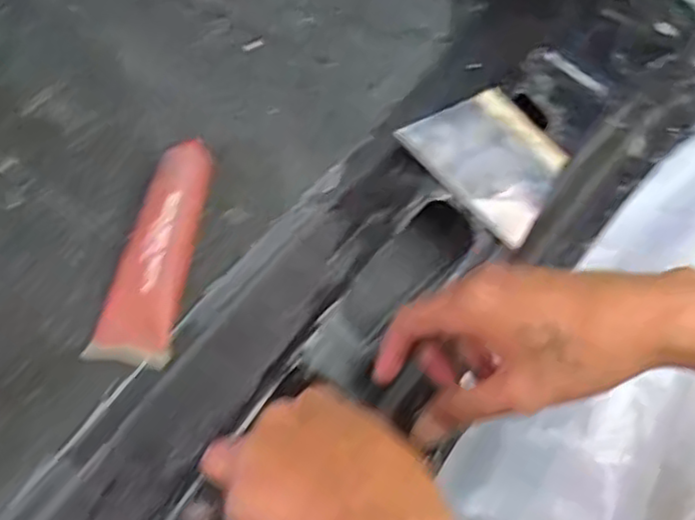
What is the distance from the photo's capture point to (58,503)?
1.248ft

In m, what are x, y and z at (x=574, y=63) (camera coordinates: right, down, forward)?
(0.187, -0.162, 0.571)

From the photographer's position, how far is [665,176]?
63.9 cm

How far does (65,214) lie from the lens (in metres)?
0.506

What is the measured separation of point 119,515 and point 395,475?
0.531 feet

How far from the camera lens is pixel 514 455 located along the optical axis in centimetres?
46.1

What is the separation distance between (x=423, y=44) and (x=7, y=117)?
0.349m

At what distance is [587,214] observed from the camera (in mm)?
554

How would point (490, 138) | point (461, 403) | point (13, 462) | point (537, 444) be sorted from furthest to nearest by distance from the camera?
point (490, 138) → point (537, 444) → point (13, 462) → point (461, 403)

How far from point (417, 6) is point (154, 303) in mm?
373

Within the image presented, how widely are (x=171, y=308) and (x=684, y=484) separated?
58.0cm

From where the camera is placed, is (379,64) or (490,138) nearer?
(490,138)

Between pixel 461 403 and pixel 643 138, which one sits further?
pixel 643 138

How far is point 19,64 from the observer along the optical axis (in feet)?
1.864

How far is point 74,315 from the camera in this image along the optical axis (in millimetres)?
460

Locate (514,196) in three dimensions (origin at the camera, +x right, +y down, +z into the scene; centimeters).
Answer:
(11.9, -4.5, 49.6)

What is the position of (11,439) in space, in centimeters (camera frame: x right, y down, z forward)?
(-20.0, 10.7, 41.3)

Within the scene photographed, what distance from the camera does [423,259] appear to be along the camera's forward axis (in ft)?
1.633

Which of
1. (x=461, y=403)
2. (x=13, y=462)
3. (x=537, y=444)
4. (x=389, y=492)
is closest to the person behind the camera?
(x=389, y=492)

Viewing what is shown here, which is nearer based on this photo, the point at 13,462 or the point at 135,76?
the point at 13,462

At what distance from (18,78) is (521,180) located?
1.345ft

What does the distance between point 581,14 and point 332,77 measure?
0.232 meters

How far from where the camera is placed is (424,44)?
23.75 inches
